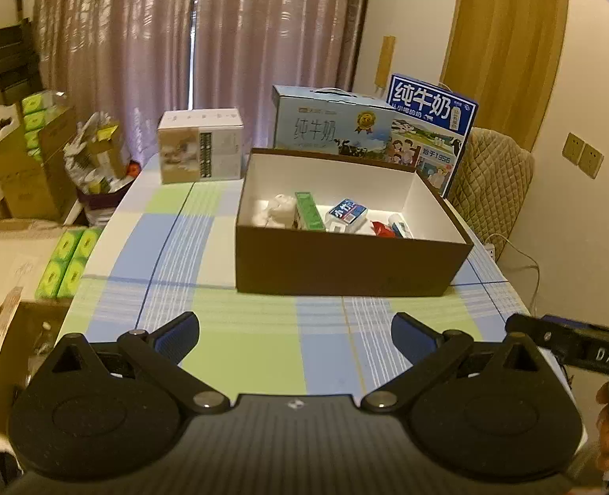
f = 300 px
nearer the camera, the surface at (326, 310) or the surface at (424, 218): the surface at (326, 310)
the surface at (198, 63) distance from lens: 118.9 centimetres
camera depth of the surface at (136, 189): 56.2 centimetres
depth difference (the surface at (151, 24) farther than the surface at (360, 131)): 37.2 centimetres
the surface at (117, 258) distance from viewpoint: 41.5 centimetres
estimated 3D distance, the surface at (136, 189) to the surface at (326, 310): 47.4 centimetres
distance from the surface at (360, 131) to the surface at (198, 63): 107.4 centimetres
